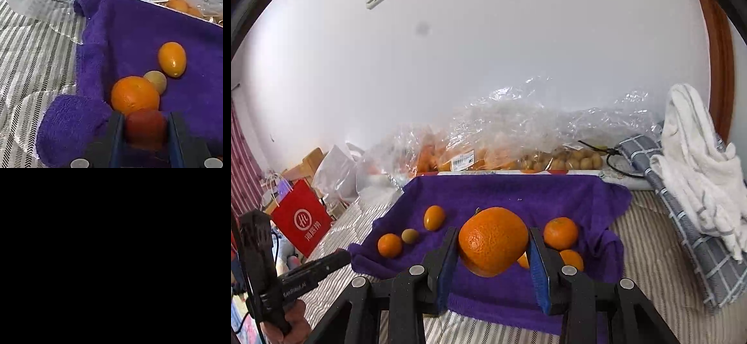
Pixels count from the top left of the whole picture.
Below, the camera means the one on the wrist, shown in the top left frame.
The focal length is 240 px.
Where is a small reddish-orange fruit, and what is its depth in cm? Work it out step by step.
Position in the image: (145, 127)
Opposite edges: (145, 109), (145, 149)
Size in the image = 149 - 109 = 40 px
Physical size: about 2.0 cm
Depth = focal length * physical size / size in the image = 240 * 2.0 / 40 = 12.0 cm
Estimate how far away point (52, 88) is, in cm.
19.6
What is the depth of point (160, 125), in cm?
11.1
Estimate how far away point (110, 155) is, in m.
0.084
